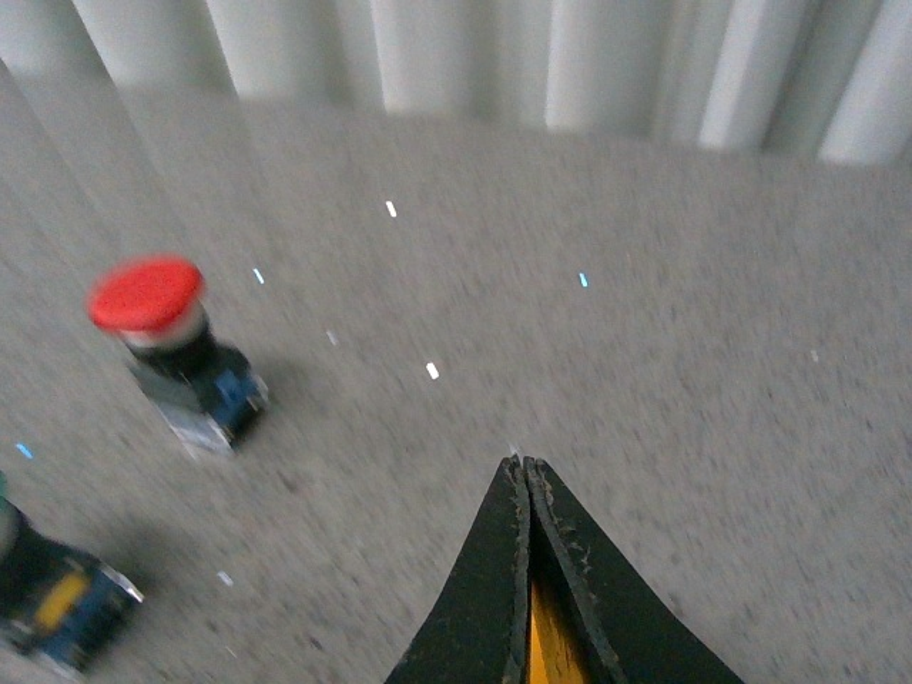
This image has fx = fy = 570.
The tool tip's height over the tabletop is 11.2 centimetres.
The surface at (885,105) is 3.3 centimetres above the tabletop.
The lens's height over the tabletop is 20.0 centimetres.
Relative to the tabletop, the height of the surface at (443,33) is 5.1 centimetres.
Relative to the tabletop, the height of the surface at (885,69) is 5.4 centimetres.
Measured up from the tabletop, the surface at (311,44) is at 3.3 centimetres.
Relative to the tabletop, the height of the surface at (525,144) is 0.0 centimetres.
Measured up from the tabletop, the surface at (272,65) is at 1.9 centimetres.
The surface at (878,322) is 0.0 centimetres above the tabletop.
